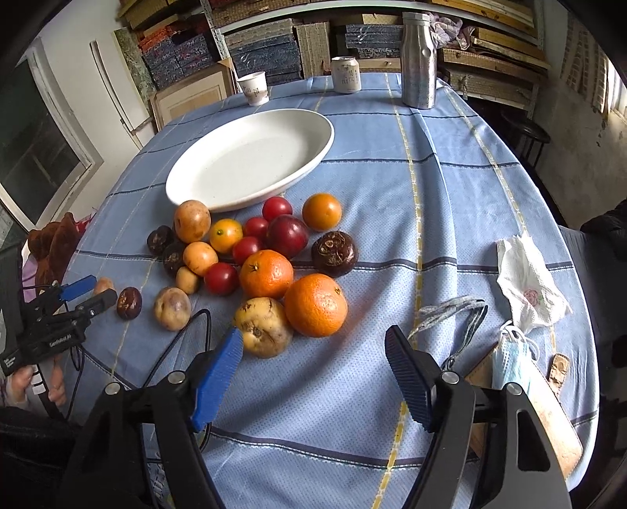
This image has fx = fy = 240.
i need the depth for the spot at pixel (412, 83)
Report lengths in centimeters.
Maybe 33.5cm.
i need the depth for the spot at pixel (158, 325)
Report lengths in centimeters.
Maybe 21.5cm.
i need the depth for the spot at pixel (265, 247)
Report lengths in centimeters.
Maybe 22.6cm.
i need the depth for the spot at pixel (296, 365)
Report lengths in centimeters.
Maybe 17.7cm.
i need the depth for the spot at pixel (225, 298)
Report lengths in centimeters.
Maybe 21.8cm.
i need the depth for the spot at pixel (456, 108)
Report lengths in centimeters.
Maybe 34.6cm.
